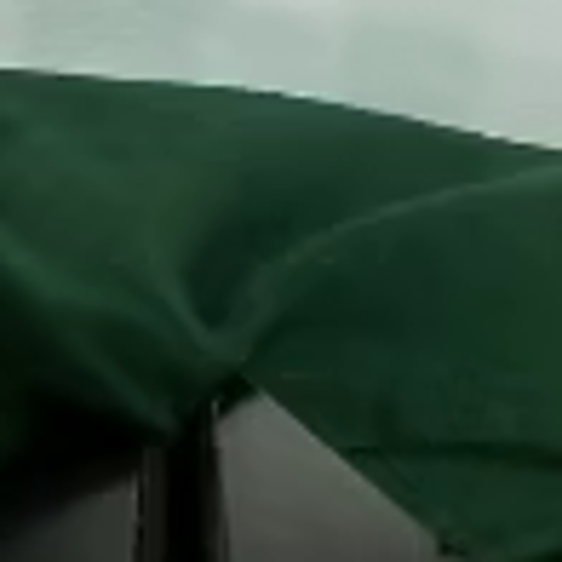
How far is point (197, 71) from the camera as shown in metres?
0.277

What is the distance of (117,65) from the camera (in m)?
0.266

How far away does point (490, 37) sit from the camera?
31.9 centimetres

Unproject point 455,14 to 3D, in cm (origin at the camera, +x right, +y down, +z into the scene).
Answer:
(4.0, -6.1, 31.3)

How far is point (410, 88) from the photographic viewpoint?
0.307 meters

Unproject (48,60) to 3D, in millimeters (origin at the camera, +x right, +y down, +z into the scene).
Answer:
(-44, -42, 258)

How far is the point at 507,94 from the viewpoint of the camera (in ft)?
1.060

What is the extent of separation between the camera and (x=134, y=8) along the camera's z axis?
10.50 inches

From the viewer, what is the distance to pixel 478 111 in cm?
31.9

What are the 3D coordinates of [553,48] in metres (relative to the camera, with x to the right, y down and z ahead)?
(0.065, -0.056, 0.331)

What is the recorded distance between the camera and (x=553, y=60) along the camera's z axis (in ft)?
1.086

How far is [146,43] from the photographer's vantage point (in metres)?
0.269
